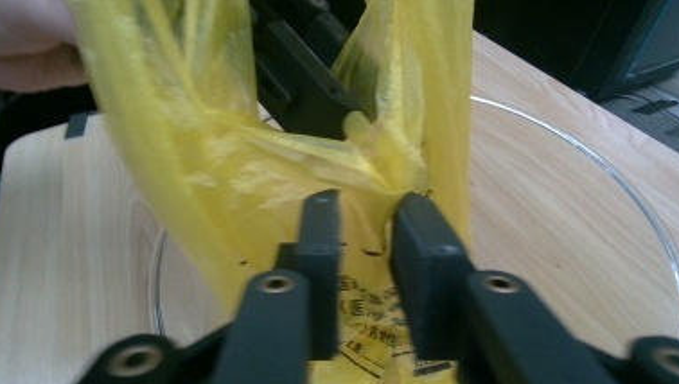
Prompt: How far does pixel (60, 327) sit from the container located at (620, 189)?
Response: 46.5 cm

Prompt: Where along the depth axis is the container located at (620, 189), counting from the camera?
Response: 34.1 cm

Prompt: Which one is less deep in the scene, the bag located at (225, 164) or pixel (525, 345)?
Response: pixel (525, 345)

